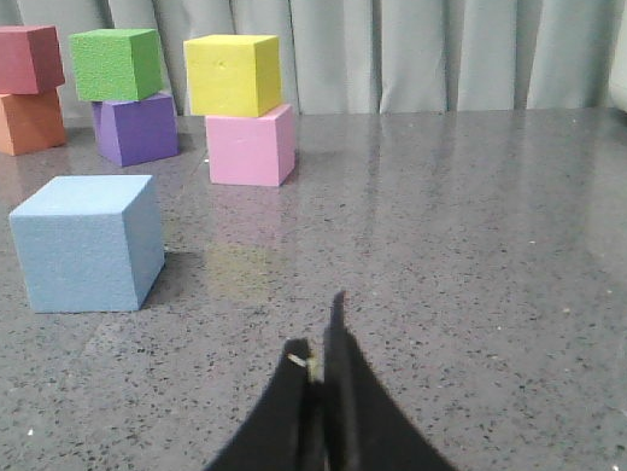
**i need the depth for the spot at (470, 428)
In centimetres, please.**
24.1 cm

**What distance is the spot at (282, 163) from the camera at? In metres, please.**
0.513 m

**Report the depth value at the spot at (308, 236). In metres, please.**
0.414 m

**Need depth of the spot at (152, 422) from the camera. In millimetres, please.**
248 mm

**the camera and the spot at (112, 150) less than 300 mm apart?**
Nope

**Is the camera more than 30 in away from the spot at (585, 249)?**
Nope

